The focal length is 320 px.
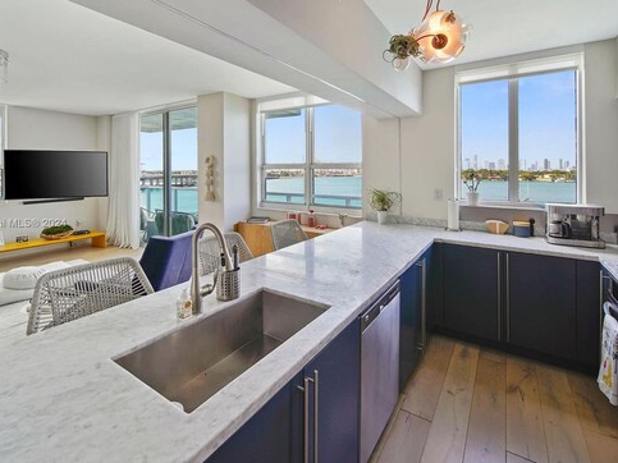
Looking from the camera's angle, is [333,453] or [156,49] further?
[156,49]

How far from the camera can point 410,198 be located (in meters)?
3.47

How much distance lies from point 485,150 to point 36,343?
3.55 metres

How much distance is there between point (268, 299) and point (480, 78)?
307 centimetres

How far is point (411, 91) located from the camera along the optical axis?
9.67 ft

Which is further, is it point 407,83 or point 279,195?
point 279,195

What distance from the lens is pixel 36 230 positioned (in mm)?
6012

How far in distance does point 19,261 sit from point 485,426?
6.93 meters

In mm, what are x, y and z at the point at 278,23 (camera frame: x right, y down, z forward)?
(-129, -885, 1354)

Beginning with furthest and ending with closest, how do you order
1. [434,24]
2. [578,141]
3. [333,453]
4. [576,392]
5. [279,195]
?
[279,195] > [578,141] > [576,392] > [434,24] > [333,453]

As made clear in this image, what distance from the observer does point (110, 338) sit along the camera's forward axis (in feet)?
3.39

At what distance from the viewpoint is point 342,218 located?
424 centimetres

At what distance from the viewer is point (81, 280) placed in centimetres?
145

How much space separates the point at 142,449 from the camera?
60cm

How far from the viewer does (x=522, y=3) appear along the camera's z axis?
6.67 ft

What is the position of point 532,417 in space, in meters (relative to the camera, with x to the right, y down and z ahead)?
(1.31, 1.08, 1.90)

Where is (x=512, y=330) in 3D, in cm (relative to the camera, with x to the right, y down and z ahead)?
(155, 75, 247)

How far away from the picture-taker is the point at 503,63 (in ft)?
9.52

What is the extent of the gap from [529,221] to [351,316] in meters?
2.45

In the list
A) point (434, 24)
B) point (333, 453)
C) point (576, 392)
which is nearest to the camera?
point (333, 453)

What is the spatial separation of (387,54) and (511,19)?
0.88 m

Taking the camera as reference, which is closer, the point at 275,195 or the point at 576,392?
the point at 576,392

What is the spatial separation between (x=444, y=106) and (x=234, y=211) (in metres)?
3.10
